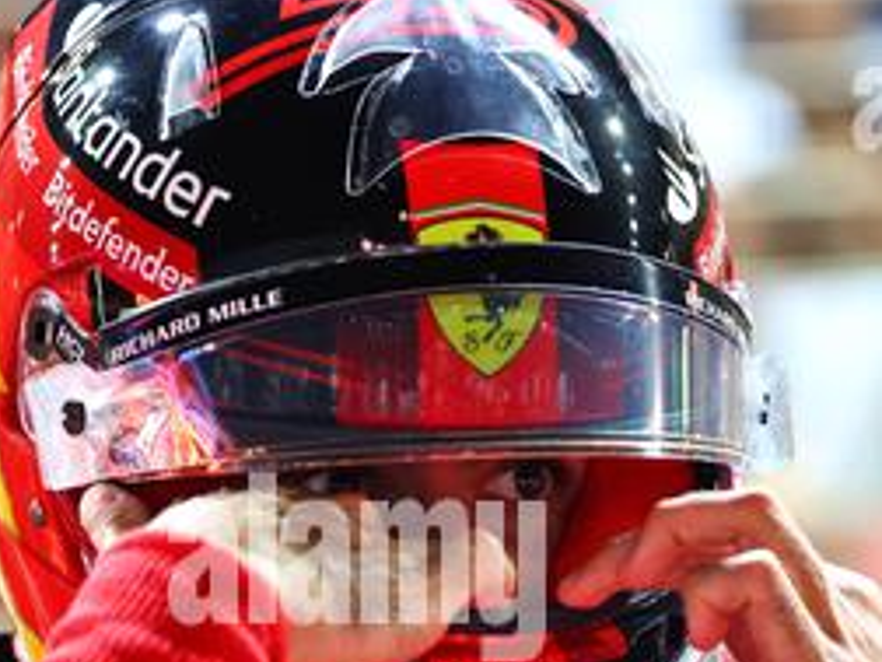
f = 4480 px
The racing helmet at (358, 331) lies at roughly 1.32m from the camera.
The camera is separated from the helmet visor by 1.32m.
